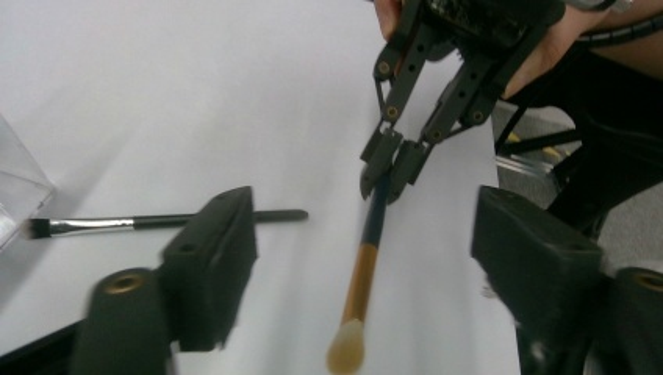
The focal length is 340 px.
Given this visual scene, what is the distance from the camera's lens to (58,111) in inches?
8.91

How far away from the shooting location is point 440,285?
0.225 m

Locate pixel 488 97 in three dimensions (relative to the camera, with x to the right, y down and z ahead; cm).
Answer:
(7.7, -4.4, 16.6)

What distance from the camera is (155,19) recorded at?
0.303 m

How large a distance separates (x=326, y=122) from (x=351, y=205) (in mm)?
81

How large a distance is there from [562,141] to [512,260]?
4.383 feet

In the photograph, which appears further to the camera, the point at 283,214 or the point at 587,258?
the point at 283,214

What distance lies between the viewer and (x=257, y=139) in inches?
10.07

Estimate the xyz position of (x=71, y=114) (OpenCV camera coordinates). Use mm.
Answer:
(-176, -49, 227)

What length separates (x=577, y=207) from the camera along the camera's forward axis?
1.400 feet

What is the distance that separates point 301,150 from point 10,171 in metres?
0.165

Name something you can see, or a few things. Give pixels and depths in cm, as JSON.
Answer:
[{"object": "silver ferrule", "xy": [96, 225], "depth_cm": 18.9}]

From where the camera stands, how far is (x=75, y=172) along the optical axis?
0.205 meters

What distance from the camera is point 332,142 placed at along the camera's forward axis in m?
0.273

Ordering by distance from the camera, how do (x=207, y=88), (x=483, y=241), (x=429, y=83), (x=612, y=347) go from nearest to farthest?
(x=612, y=347) < (x=483, y=241) < (x=207, y=88) < (x=429, y=83)

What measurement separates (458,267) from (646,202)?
5.037 feet

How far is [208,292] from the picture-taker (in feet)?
0.215

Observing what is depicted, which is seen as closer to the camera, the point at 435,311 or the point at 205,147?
the point at 435,311
